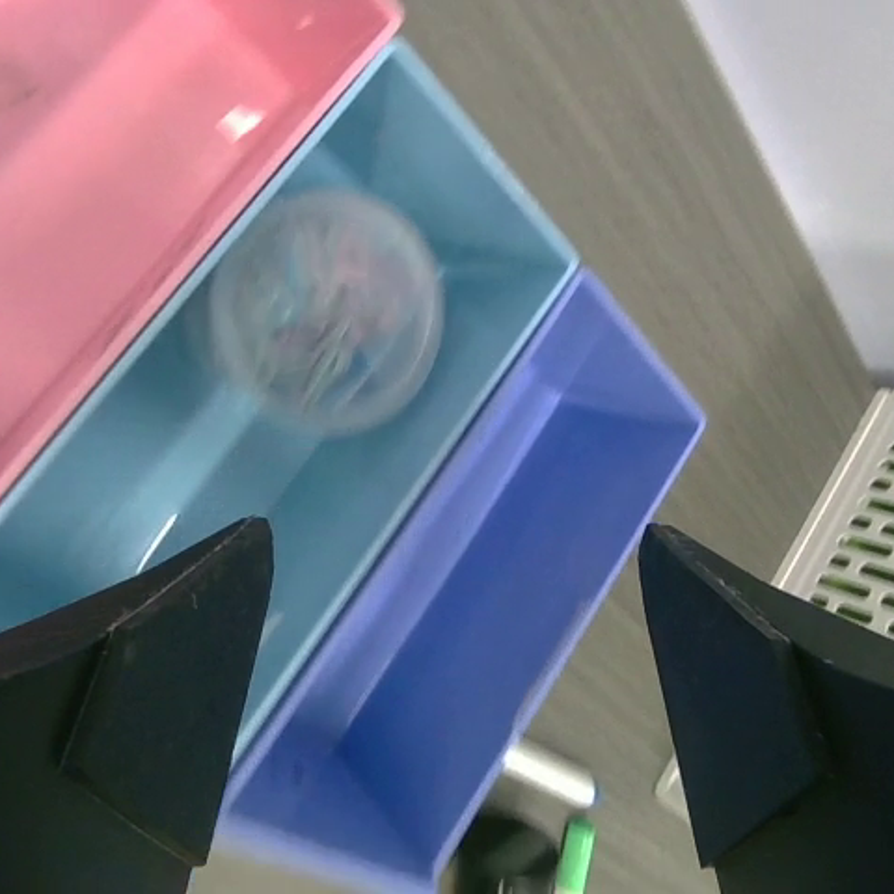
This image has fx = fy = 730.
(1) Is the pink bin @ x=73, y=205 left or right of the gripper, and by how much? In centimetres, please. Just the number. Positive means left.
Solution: 10.2
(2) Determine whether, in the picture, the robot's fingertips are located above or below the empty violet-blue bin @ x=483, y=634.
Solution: above
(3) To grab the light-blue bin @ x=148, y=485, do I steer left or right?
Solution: left
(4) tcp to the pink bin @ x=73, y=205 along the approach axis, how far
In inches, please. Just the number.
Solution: 3.5
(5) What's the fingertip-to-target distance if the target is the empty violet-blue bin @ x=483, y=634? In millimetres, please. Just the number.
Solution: 105
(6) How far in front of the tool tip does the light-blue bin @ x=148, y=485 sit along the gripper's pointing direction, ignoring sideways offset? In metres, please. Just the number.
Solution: 0.045
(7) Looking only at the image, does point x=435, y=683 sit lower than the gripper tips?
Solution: yes
